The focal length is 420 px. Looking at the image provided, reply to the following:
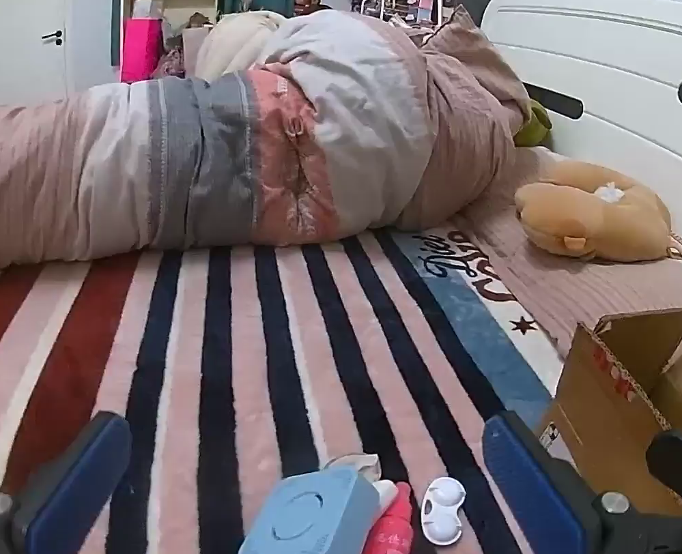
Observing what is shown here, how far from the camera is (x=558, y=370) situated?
0.445 meters

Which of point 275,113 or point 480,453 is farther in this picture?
point 275,113

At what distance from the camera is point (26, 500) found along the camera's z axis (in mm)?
57

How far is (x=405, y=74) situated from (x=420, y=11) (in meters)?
1.634

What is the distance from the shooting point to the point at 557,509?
7.0cm

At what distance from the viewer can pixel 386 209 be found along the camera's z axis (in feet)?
2.143

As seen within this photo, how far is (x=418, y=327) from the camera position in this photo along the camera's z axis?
19.86 inches

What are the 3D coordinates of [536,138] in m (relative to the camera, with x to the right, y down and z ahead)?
(0.462, -0.326, 0.869)

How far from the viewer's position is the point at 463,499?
0.957 ft

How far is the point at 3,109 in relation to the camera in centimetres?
44.0

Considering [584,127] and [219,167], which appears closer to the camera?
[219,167]

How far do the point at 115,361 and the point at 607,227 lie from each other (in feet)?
2.126

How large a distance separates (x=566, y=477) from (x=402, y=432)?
30.0 cm

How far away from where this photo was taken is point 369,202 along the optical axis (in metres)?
0.617

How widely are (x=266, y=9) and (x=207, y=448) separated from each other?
9.151 ft

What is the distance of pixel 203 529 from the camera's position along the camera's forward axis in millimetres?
251

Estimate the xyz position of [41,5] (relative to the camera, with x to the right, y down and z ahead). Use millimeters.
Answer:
(-2061, -1978, 1915)

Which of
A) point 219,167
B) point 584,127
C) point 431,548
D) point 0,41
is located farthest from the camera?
point 0,41

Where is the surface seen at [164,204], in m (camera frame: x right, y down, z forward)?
(-0.231, -0.098, 0.510)

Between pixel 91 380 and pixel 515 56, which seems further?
pixel 515 56

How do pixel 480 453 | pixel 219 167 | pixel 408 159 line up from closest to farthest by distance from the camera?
1. pixel 480 453
2. pixel 219 167
3. pixel 408 159

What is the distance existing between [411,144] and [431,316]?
0.237 metres

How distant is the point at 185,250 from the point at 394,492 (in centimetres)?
46.4
